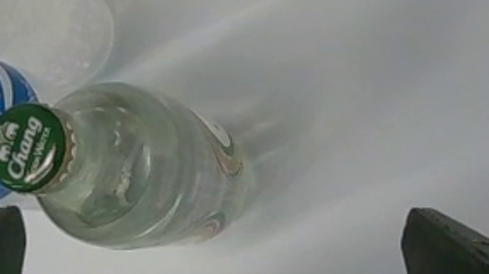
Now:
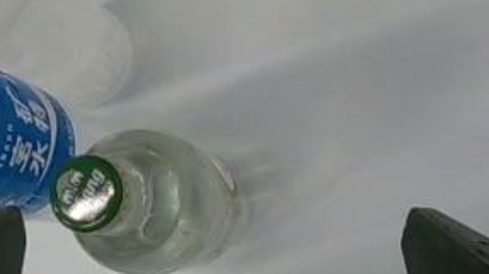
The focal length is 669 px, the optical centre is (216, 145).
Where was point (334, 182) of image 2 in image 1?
[348, 129]
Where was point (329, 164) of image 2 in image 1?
[340, 110]
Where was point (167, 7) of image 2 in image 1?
out of view
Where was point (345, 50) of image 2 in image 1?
out of view
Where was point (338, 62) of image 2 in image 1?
out of view
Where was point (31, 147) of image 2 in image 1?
out of view
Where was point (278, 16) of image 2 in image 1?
out of view
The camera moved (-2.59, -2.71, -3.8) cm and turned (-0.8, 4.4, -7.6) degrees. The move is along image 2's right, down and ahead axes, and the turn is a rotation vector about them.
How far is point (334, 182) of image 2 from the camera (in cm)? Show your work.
Same point in image 1: (348, 129)
Lens distortion: small
Without the rotation = (348, 129) rotated by (0.8, -4.4, 7.6) degrees = (297, 134)
Disparity in y = 134 - 182 = -48 px
Pixels from centre = 134 - 145 = -11 px
Depth = (focal length * move down - pixels from centre * move ahead) / disparity = (669 * (-2.71) - (-11) * (-3.8)) / (-48) = (-1812.99 - 41.8) / (-48) = -1854.79 / (-48) = 38.6 cm
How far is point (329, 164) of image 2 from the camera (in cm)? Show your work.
Same point in image 1: (340, 110)
Lens distortion: small
Without the rotation = (340, 110) rotated by (0.8, -4.4, 7.6) degrees = (292, 114)
Disparity in y = 114 - 164 = -50 px
Pixels from centre = 114 - 145 = -31 px
Depth = (focal length * move down - pixels from centre * move ahead) / disparity = (669 * (-2.71) - (-31) * (-3.8)) / (-50) = (-1812.99 - 117.8) / (-50) = -1930.79 / (-50) = 38.6 cm
